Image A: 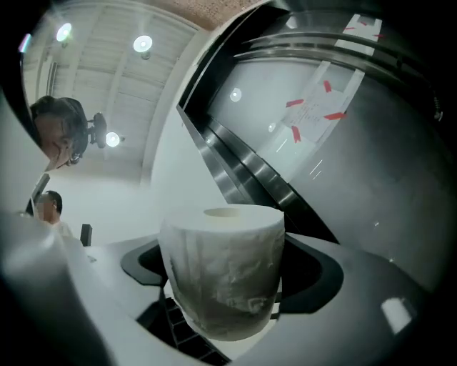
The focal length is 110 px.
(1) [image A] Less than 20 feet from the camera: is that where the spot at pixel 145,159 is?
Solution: yes
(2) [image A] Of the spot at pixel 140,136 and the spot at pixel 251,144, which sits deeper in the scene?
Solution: the spot at pixel 140,136
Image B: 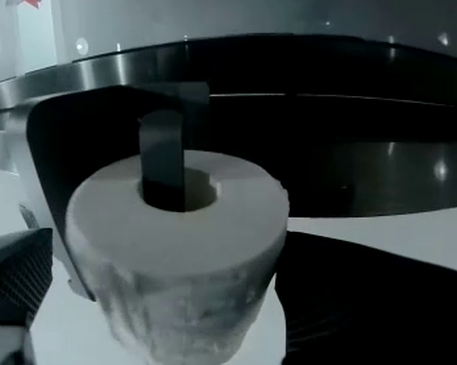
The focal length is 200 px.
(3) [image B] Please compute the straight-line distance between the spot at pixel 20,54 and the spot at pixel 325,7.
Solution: 2.5 feet
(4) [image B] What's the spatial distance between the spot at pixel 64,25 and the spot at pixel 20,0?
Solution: 0.7 feet
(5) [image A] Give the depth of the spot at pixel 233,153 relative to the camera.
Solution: 2.4 feet
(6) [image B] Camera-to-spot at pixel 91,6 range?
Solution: 0.8 feet
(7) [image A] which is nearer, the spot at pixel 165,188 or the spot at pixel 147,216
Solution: the spot at pixel 165,188
